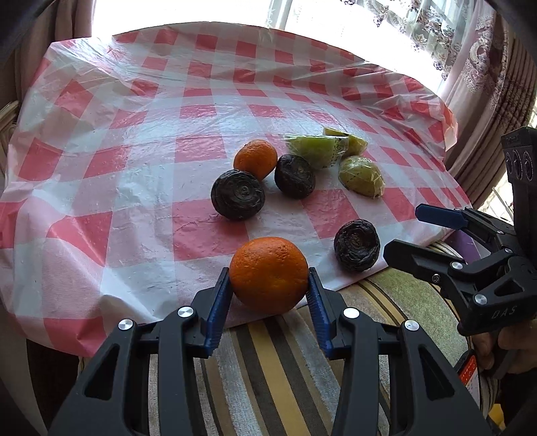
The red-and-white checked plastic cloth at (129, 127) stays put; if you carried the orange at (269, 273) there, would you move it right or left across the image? Left.
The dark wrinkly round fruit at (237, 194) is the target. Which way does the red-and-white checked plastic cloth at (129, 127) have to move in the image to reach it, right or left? Right.
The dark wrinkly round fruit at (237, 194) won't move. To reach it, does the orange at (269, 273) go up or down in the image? Up.
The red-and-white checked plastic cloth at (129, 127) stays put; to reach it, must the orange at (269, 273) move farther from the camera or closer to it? Farther.
